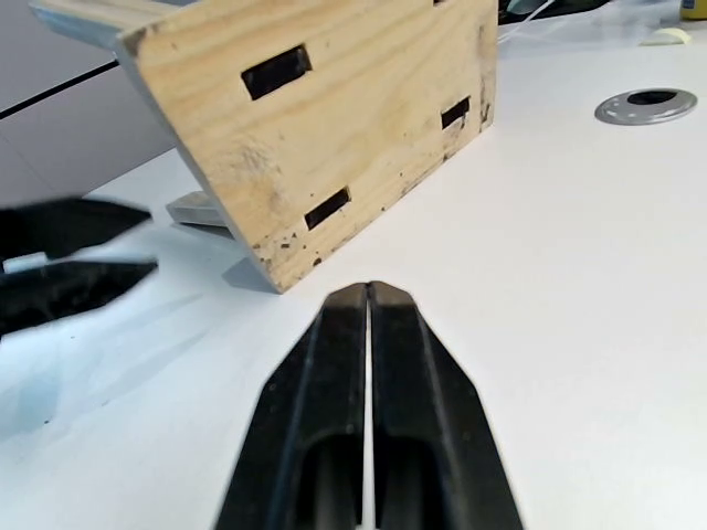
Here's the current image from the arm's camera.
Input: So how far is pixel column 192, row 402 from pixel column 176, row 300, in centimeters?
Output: Somewhere around 10 cm.
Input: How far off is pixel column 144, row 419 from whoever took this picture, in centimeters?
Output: Looks like 17 cm.
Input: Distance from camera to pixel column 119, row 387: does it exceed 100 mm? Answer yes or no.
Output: Yes.
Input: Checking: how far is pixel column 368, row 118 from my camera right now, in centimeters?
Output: Approximately 21 cm.
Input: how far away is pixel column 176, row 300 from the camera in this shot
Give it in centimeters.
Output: It's roughly 25 cm from the lens.
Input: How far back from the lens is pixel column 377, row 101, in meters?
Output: 0.21 m or so.
